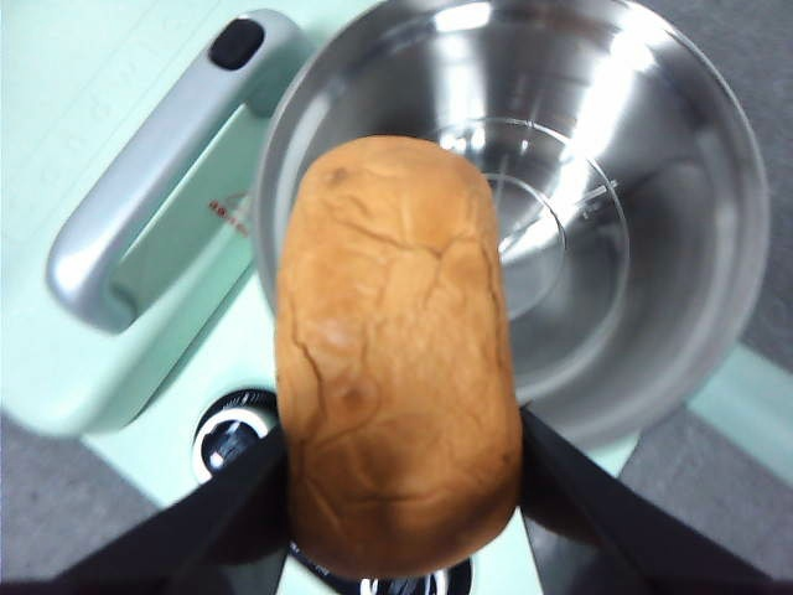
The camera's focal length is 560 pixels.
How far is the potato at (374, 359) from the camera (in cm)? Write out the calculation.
Physical size ≈ 4.4 cm
Opposite edges: (276, 369), (509, 346)
Size in pixels = √((509 − 276)² + (369 − 346)²) = 234 px
Distance = focal length × physical size / size in pixels = 560 × 4.4 / 234 = 10.5 cm
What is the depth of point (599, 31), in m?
0.185
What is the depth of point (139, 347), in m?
0.229
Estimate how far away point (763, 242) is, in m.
0.158
